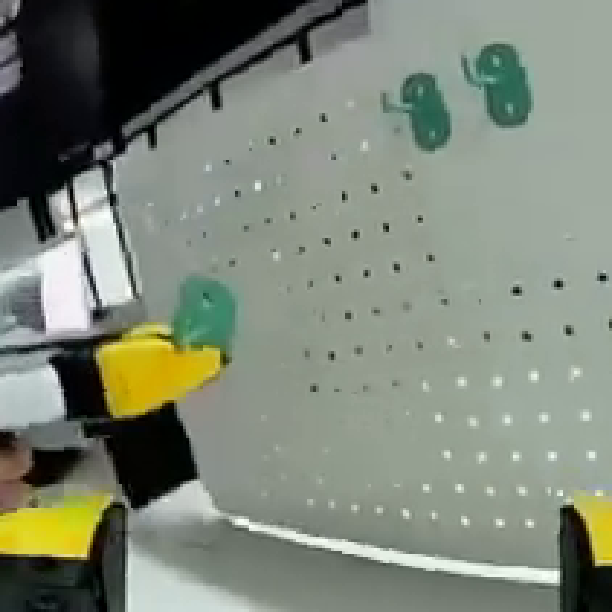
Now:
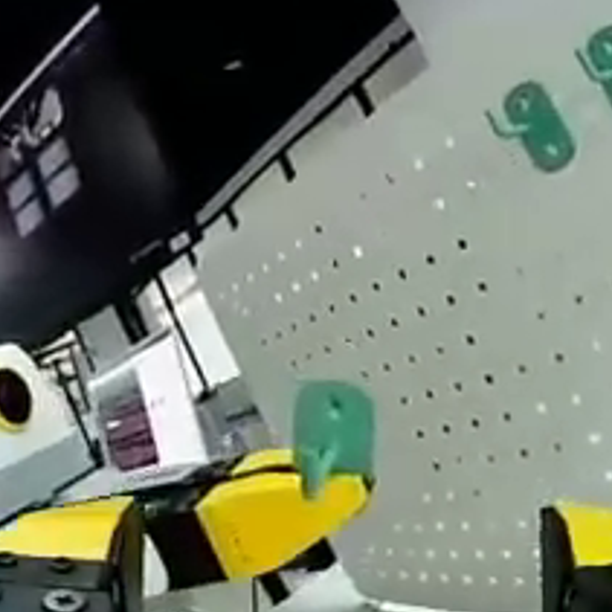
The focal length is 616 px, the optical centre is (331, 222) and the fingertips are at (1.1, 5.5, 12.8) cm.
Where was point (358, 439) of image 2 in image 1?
[221, 325]
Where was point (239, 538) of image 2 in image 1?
[123, 379]
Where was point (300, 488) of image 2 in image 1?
[171, 350]
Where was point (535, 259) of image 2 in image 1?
[409, 221]
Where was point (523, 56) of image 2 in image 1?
[426, 49]
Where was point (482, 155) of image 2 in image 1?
[374, 124]
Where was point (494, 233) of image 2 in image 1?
[374, 193]
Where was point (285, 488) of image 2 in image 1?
[160, 349]
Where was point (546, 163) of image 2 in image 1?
[426, 143]
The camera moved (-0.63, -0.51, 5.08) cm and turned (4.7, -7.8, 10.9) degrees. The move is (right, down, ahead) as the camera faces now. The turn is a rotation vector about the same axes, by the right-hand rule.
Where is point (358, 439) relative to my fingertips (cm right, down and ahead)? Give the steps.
Same point in image 1: (221, 325)
Lens distortion: too large to triangulate
Depth: about 19.2 cm
Right of the camera: about 0.9 cm
Down from the camera: about 7.1 cm
Offset = (right, down, depth) - fingertips = (0.9, 7.1, 19.2) - (1.1, 5.5, 12.8) = (-0.2, 1.6, 6.4) cm
If I closed now, would that point be between the fingertips? no
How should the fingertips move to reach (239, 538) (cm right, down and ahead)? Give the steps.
Same point in image 1: (123, 379)
Lens distortion: too large to triangulate
Depth: about 17.7 cm
Right of the camera: about -2.9 cm
Down from the camera: about 10.1 cm
Offset = (right, down, depth) - fingertips = (-2.9, 10.1, 17.7) - (1.1, 5.5, 12.8) = (-4.0, 4.6, 4.9) cm
If I closed now, would that point be between the fingertips? no
